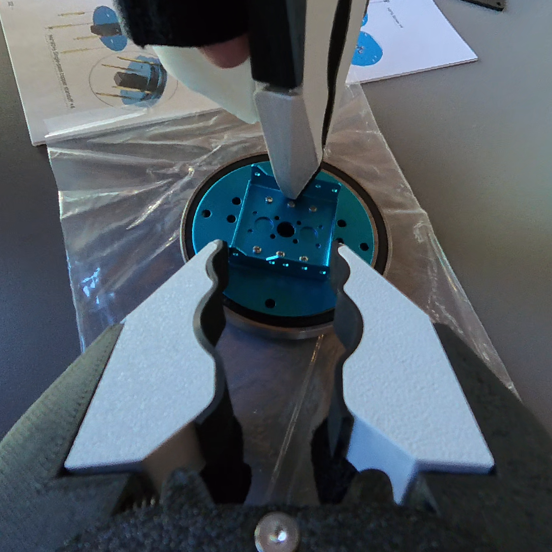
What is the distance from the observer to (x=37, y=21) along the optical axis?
0.22 meters

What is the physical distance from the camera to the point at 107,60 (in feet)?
0.69

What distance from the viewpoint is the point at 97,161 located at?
18.4 centimetres

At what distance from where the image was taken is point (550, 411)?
0.526ft

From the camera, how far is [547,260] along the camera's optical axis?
0.20 metres

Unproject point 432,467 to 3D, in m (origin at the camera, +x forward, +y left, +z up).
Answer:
(0.061, -0.027, -0.033)

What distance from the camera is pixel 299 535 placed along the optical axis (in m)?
0.05

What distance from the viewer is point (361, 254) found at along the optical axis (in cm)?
16.2

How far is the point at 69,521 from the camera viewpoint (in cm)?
5.5

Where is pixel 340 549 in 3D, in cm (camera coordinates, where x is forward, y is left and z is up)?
(4.7, -0.9, -3.6)

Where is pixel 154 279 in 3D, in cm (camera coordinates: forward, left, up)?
(16.3, 5.4, -0.2)

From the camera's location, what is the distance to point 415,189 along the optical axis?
0.20 meters
